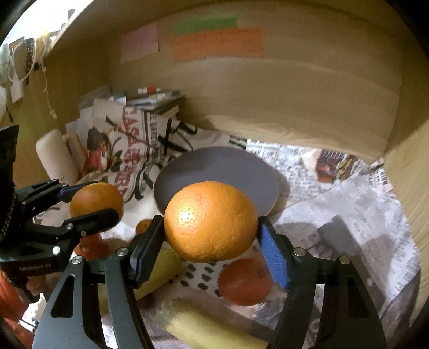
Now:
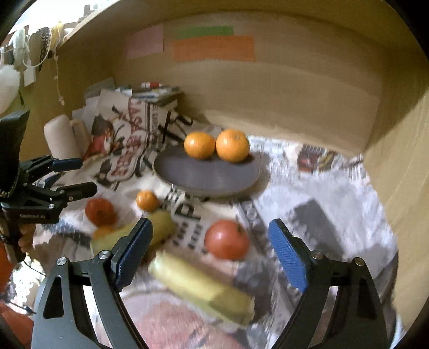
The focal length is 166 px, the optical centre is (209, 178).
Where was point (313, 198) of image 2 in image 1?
[338, 214]
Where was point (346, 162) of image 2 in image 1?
[367, 167]
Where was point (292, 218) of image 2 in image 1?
[316, 242]
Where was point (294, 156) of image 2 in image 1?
[312, 163]
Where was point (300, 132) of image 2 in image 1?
[317, 136]
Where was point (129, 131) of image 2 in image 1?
[126, 144]
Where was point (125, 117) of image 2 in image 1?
[121, 128]
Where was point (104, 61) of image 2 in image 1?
[97, 67]
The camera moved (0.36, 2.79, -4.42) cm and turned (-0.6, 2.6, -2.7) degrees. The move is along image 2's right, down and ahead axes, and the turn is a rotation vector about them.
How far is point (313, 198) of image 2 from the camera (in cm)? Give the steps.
Match in image 1: (338, 214)
Lens distortion: too large to triangulate
Depth by eye ~ 25.0 cm
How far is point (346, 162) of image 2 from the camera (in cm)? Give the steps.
Match in image 1: (367, 167)
Lens distortion: too large to triangulate
Depth by eye ~ 30.6 cm
